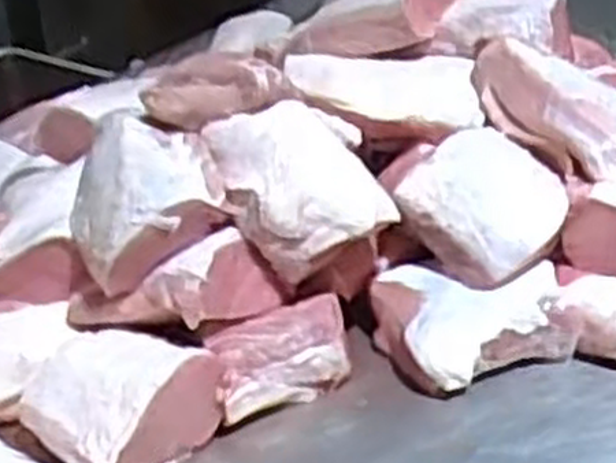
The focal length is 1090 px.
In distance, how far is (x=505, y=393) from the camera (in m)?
0.891

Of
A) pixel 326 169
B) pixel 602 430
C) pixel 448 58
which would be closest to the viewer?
pixel 602 430

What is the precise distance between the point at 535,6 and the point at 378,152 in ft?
0.698

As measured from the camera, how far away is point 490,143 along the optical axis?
99.3cm

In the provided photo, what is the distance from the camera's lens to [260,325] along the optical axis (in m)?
0.900

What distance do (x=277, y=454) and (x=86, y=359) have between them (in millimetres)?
174

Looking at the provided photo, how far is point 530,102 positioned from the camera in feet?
3.233

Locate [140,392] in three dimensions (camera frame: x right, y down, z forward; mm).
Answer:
(-123, 120, 829)

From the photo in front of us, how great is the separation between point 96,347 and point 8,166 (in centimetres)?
41.4

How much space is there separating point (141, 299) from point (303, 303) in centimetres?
13.2

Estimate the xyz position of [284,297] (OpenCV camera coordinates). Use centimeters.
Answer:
(-2.0, 5.7, 93.7)

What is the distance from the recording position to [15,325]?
0.957 metres

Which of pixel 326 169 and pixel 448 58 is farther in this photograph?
pixel 448 58

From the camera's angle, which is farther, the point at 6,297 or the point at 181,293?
the point at 6,297

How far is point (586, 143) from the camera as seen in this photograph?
0.957m

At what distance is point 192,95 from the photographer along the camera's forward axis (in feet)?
3.054

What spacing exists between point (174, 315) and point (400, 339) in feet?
0.617

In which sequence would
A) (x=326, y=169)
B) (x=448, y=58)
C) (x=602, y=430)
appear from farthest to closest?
(x=448, y=58), (x=326, y=169), (x=602, y=430)

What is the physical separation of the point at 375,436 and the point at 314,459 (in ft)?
0.177

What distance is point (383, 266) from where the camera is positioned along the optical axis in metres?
1.014

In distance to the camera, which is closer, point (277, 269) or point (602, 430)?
point (602, 430)

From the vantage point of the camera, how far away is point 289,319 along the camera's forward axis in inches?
35.61

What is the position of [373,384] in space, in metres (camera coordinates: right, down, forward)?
(0.056, 0.130, 0.930)
